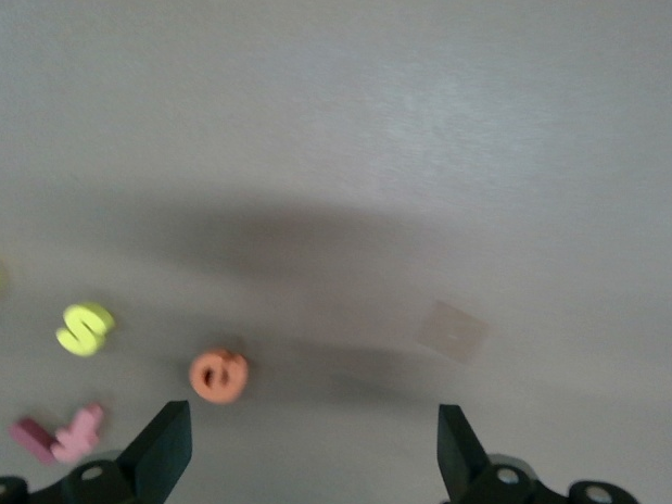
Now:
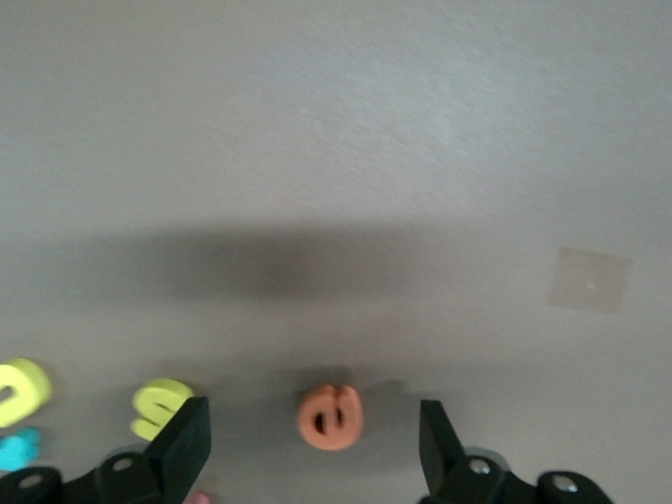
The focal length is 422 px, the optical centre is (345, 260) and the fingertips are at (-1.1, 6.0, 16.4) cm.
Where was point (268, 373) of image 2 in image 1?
[179, 325]
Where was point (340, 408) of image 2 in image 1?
[227, 370]
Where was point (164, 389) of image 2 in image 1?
[92, 313]
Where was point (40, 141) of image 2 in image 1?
[50, 85]
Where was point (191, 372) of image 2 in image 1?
[119, 305]
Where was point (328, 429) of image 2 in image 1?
[213, 384]
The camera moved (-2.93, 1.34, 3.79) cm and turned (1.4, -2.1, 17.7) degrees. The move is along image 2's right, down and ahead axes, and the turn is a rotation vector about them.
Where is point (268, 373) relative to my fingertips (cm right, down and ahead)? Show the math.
Match in image 1: (179, 325)
Lens distortion: small
Without the rotation = (179, 325) rotated by (-1.4, 2.1, -17.7) degrees = (224, 379)
Disparity in x = 224 - 268 = -44 px
Pixels from centre = 224 - 345 = -121 px
Depth = (focal length * move right - pixels from centre * move ahead) / disparity = (422 * (-2.93) - (-121) * 3.79) / (-44) = (-1236.46 - (-458.59)) / (-44) = -777.87 / (-44) = 17.7 cm
Right of the camera = (x - centre x) * depth / focal length = (268 - 345) * 17.7 / 422 = -3.2 cm
Down from the camera = (y - centre y) * depth / focal length = (373 - 260) * 17.7 / 422 = 4.7 cm
From the fingertips = (right, down, depth) - fingertips = (-3.2, 4.7, 17.7) - (-1.1, 6.0, 16.4) = (-2.1, -1.3, 1.3) cm
Between the fingers? no
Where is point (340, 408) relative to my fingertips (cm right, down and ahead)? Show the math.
Match in image 1: (227, 370)
Lens distortion: small
Without the rotation = (227, 370) rotated by (-1.4, 2.1, -17.7) degrees = (283, 408)
Disparity in x = 283 - 340 = -57 px
Pixels from centre = 283 - 345 = -62 px
Depth = (focal length * move right - pixels from centre * move ahead) / disparity = (422 * (-2.93) - (-62) * 3.79) / (-57) = (-1236.46 - (-234.98)) / (-57) = -1001.48 / (-57) = 17.6 cm
Right of the camera = (x - centre x) * depth / focal length = (340 - 345) * 17.6 / 422 = -0.2 cm
Down from the camera = (y - centre y) * depth / focal length = (408 - 260) * 17.6 / 422 = 6.2 cm
From the fingertips = (right, down, depth) - fingertips = (-0.2, 6.2, 17.6) - (-1.1, 6.0, 16.4) = (0.9, 0.2, 1.2) cm
Between the fingers? maybe
